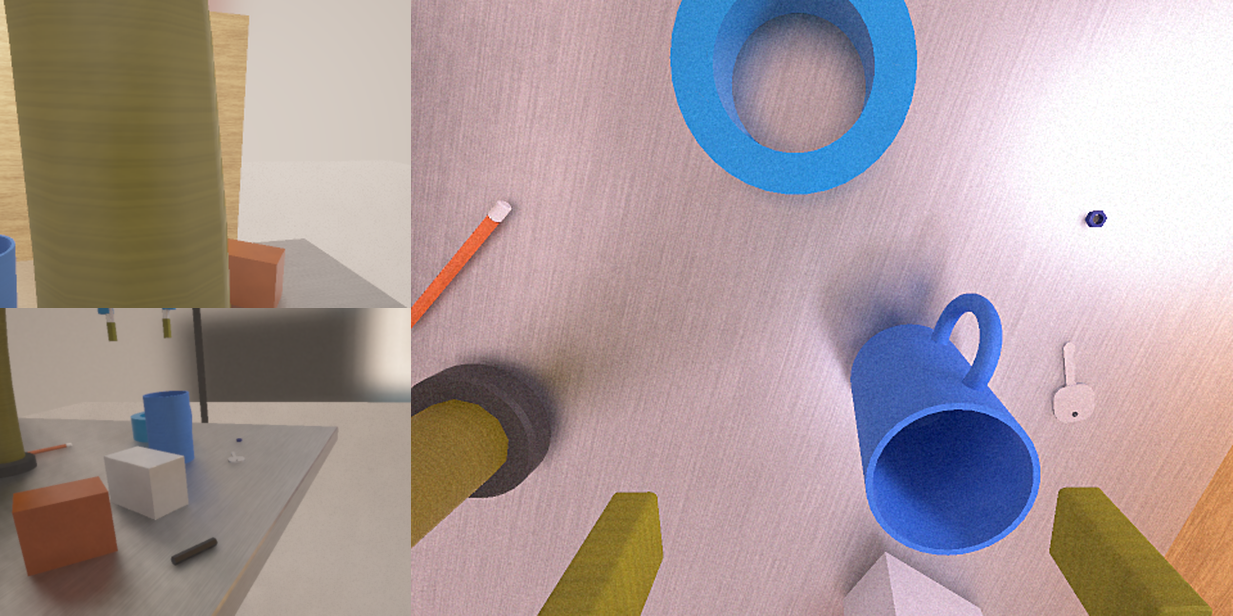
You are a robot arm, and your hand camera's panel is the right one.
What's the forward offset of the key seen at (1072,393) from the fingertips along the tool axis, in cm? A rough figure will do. 19cm ahead.
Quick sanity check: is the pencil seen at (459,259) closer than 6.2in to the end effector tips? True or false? False
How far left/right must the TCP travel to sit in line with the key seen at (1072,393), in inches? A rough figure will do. About 6in right.
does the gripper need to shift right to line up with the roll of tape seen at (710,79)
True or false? False
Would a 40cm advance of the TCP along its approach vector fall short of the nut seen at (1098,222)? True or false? False
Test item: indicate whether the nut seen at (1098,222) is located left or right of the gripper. Right, judging by the image.
